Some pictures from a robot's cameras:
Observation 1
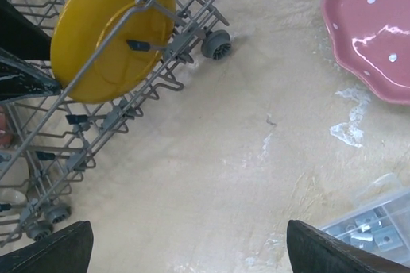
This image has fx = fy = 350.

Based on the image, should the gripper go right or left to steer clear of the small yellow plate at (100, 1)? Right
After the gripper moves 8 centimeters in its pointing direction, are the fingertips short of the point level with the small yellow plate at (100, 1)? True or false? True
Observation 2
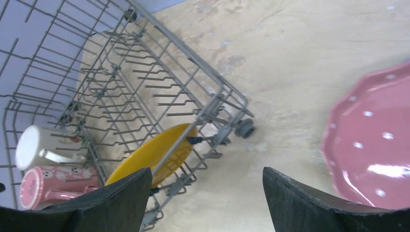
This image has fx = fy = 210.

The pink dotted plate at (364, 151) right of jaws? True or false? True
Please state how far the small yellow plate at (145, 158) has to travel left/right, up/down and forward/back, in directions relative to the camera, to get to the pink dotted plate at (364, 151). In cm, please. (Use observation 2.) 25.6 centimeters right; 0.6 centimeters up; 0.9 centimeters forward
